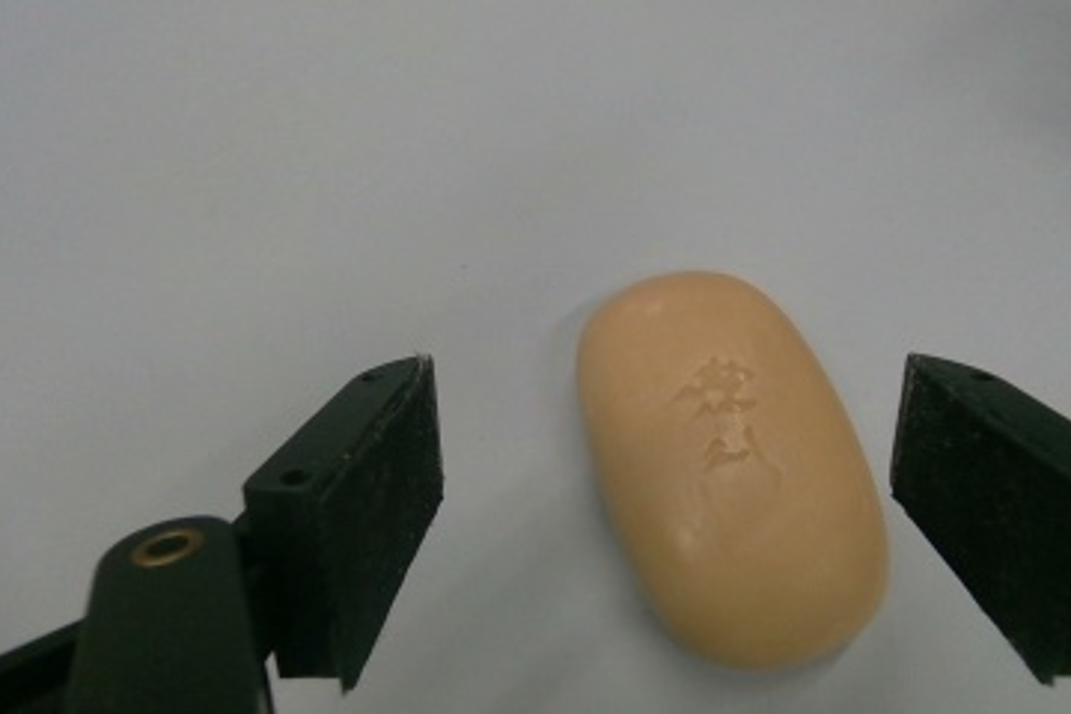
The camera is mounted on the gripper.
How long would the tan soap located at column 739, row 492 be if I held it up to a ruler? Answer in a sentence.
The longest side of the tan soap located at column 739, row 492 is approximately 9.1 centimetres.
Edge to edge, how wide is the tan soap located at column 739, row 492? Answer in a sentence.
The real-world width of the tan soap located at column 739, row 492 is close to 5.6 centimetres.
